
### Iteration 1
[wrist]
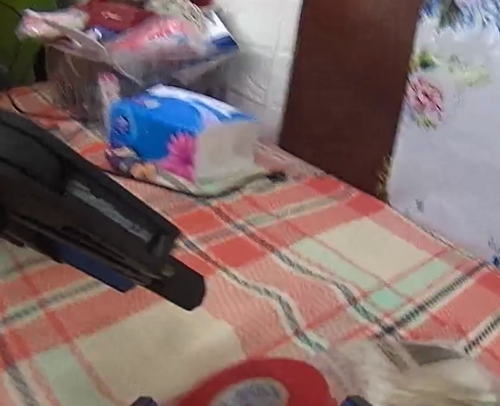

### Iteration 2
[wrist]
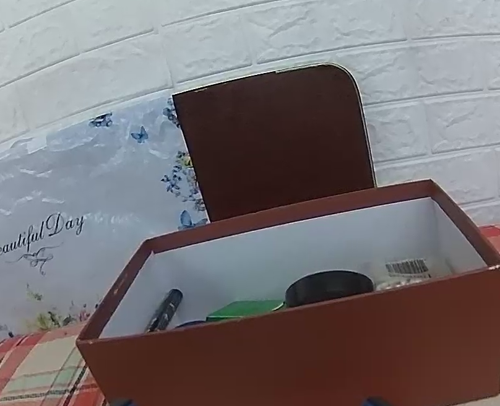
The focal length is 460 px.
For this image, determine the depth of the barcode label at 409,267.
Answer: 14.5 inches
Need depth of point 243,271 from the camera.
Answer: 17.5 inches
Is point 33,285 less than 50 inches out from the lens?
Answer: Yes
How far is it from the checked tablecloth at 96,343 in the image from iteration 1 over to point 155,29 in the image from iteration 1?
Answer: 15.3 inches
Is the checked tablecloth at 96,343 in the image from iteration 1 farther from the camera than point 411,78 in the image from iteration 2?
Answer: No
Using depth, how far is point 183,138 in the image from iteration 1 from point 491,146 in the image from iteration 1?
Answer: 10.8 inches
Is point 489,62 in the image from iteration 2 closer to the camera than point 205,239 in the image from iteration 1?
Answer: No
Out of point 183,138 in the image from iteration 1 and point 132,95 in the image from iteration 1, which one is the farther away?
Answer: Point 132,95 in the image from iteration 1
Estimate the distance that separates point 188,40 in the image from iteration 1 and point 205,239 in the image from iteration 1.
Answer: 11.0 inches
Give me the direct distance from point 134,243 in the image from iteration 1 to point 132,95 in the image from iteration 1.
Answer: 15.6 inches
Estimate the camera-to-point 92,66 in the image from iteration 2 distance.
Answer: 20.9 inches
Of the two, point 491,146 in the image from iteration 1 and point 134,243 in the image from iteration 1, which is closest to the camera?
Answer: Point 134,243 in the image from iteration 1
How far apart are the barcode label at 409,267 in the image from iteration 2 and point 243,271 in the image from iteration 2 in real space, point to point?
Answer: 6.3 inches
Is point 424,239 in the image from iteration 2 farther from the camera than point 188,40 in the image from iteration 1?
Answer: No
